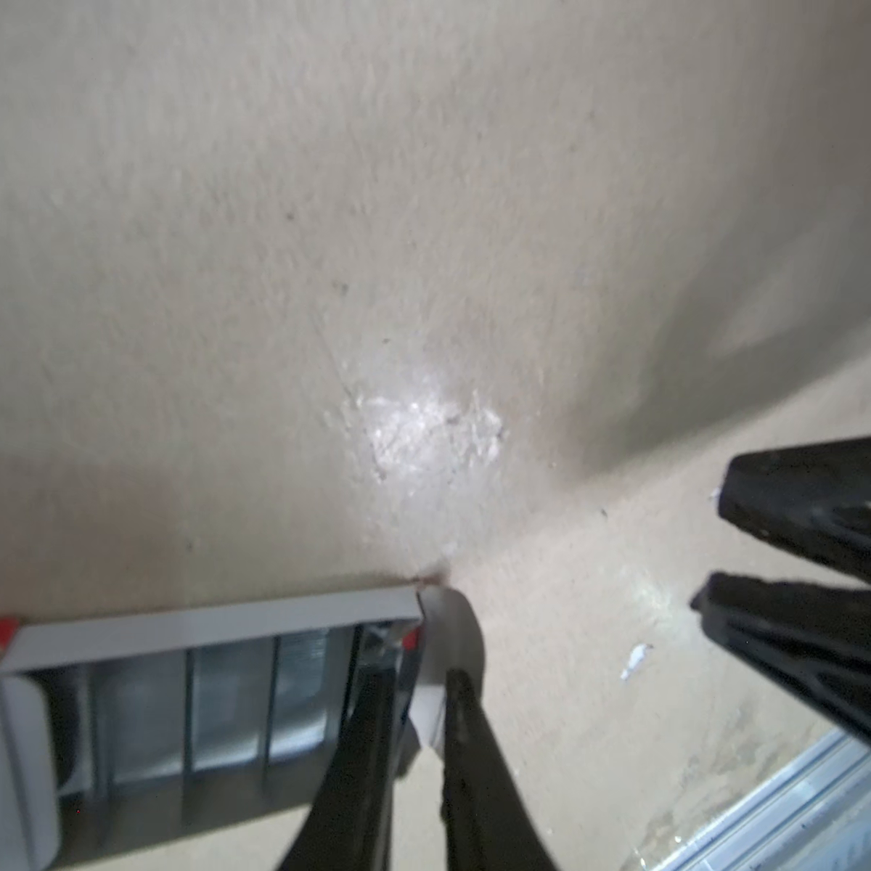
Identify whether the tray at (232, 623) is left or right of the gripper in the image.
My answer: left.
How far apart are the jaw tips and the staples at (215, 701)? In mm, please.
36 millimeters in a straight line.
